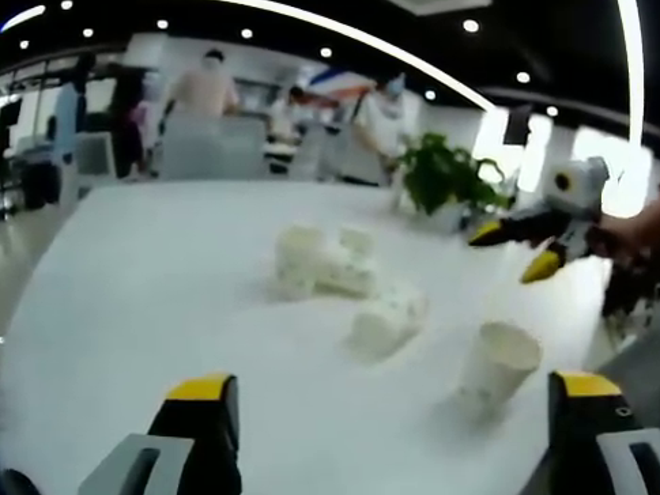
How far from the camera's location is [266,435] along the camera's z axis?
20.1 cm

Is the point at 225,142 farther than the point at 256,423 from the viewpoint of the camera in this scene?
Yes

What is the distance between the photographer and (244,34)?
3.870 m

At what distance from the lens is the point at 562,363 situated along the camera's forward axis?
11.87 inches

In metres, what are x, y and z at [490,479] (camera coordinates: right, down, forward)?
(0.125, 0.201, 0.160)

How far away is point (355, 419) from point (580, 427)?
0.705 feet

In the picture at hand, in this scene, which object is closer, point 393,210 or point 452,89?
point 393,210

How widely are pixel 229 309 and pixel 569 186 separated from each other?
1.472 ft

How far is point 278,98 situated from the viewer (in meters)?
4.648

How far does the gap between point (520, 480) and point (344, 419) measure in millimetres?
175

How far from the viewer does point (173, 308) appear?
0.335 m

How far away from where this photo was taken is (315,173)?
2.473 metres

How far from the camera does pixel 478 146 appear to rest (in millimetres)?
4783

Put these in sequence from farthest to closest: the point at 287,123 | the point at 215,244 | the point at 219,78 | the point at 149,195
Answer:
the point at 287,123, the point at 219,78, the point at 149,195, the point at 215,244

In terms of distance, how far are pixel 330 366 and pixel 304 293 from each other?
134mm

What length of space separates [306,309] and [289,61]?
17.679 ft

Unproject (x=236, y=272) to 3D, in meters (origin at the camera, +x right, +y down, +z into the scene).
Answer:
(-0.153, 0.039, 0.450)

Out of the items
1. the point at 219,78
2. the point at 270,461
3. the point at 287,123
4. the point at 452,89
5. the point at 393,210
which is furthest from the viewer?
the point at 452,89

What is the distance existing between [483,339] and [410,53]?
4917 millimetres

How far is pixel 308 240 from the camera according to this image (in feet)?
1.344

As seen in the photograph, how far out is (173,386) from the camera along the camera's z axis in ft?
0.741

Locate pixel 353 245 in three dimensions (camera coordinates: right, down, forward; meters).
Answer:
(0.037, -0.003, 0.465)

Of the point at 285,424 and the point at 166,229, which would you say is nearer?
the point at 285,424
